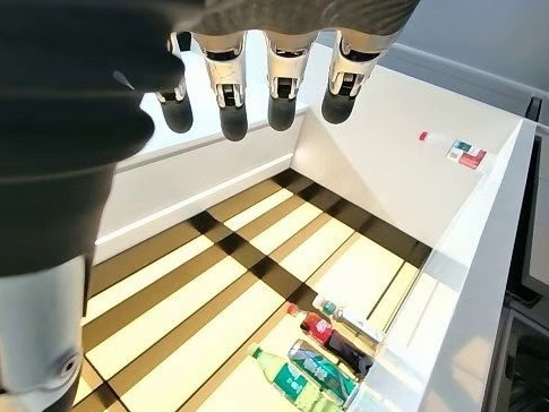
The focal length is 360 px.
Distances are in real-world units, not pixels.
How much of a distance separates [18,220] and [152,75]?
0.035 m

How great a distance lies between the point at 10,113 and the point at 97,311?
0.893 metres

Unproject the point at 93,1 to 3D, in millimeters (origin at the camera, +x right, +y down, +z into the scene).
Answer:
(-27, -31, 52)

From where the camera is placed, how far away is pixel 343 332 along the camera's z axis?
0.913 m

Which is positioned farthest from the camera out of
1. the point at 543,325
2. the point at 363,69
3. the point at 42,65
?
the point at 543,325

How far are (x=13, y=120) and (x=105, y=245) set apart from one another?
3.065 feet

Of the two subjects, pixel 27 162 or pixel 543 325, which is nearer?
pixel 27 162

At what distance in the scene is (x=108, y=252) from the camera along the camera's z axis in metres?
0.907

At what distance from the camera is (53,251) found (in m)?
0.063

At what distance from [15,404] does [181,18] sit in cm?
8.1

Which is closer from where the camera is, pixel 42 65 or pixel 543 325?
pixel 42 65

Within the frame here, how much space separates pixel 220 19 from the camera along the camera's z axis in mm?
89

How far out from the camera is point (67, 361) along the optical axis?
0.232 ft

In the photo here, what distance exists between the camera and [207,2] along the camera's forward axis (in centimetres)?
6.9

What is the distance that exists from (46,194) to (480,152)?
117.0 centimetres

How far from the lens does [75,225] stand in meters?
0.064

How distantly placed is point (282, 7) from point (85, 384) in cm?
84.2

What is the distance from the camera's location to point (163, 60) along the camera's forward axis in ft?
0.217

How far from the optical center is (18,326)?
6.2cm

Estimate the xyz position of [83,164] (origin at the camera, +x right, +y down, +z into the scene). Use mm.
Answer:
(-33, -7, 60)

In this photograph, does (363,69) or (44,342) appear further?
(363,69)

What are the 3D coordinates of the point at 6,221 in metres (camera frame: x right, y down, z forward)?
(-0.045, 0.003, 0.056)

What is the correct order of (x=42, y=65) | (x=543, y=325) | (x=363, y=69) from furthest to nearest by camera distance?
1. (x=543, y=325)
2. (x=363, y=69)
3. (x=42, y=65)
